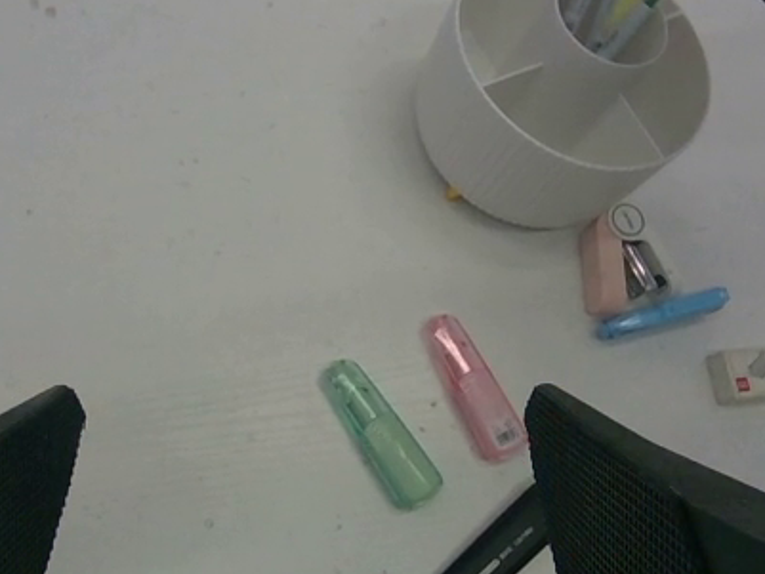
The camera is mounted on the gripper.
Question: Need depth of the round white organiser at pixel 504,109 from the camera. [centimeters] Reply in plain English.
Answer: From the viewpoint of this photo, the round white organiser at pixel 504,109 is 40.0 cm away.

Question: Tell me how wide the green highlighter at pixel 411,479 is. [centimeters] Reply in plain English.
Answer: A grasp on the green highlighter at pixel 411,479 requires a jaw opening of about 2.6 cm.

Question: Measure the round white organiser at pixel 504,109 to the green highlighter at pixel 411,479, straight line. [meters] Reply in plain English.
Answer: The Euclidean distance from the round white organiser at pixel 504,109 to the green highlighter at pixel 411,479 measures 0.203 m.

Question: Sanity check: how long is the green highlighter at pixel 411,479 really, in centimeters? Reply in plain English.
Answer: At full length, the green highlighter at pixel 411,479 measures close to 8.6 cm.

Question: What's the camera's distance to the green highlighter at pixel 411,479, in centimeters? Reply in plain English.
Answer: The distance between the lens and the green highlighter at pixel 411,479 is 38.0 cm.

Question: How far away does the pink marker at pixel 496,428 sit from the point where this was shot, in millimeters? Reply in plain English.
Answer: The pink marker at pixel 496,428 appears at a camera distance of 398 mm.

